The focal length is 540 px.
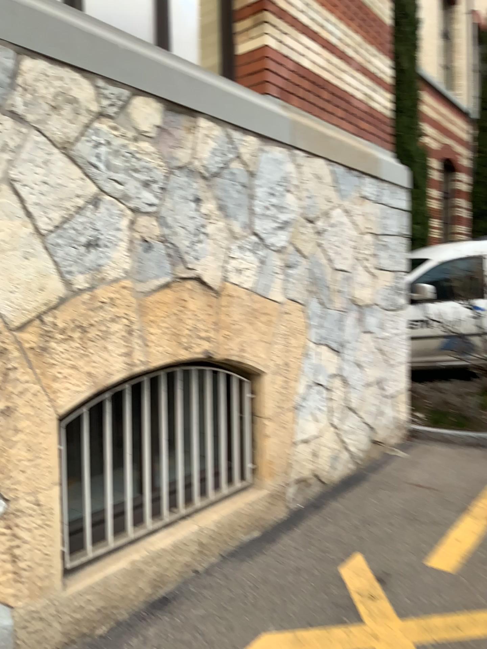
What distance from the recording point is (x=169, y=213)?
2.42 metres

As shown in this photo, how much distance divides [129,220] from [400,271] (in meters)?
2.82

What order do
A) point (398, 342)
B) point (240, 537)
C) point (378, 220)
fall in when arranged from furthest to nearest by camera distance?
1. point (398, 342)
2. point (378, 220)
3. point (240, 537)

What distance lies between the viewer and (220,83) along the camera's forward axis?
2.74 m

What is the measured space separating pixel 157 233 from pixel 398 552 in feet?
6.68

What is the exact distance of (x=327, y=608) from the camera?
232 centimetres

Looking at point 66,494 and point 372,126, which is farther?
point 372,126

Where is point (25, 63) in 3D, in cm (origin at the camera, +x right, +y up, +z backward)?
(-76, 89, -188)

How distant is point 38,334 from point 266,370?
54.6 inches

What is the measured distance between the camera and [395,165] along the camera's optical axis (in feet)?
14.1

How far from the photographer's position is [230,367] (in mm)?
2826

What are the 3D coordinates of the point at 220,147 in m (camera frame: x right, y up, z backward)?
(-0.11, 0.85, -2.68)

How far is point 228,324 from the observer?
2725 mm

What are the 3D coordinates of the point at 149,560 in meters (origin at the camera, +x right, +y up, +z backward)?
(-0.41, -1.07, -2.36)

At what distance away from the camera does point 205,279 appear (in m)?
2.60

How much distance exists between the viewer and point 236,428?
3125mm

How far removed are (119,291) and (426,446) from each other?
3298mm

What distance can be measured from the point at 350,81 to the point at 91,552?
11.3ft

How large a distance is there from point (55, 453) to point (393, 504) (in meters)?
2.27

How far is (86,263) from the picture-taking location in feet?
6.81

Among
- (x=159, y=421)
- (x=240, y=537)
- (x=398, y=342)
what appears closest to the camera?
(x=159, y=421)

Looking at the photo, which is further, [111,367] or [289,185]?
[289,185]
